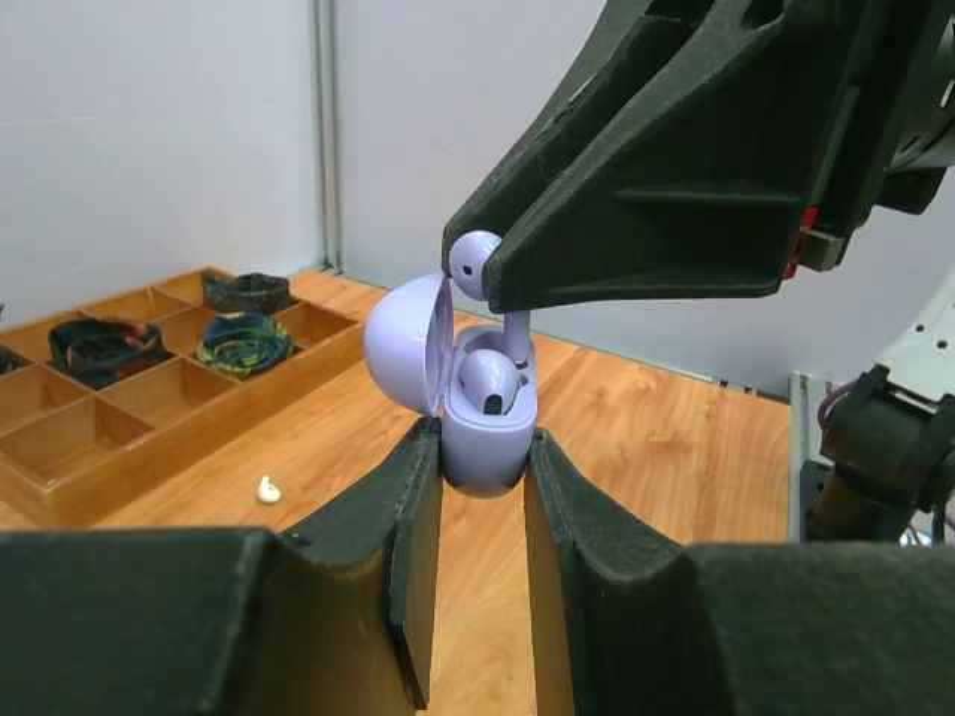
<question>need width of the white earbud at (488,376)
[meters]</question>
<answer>Just about 0.014 m.</answer>
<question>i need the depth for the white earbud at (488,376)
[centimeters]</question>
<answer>Approximately 12.1 cm.</answer>
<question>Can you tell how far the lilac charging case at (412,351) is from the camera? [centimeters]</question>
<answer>It's roughly 11.8 cm from the lens.</answer>
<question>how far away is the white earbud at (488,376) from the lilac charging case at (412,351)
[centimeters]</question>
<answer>~1.7 cm</answer>
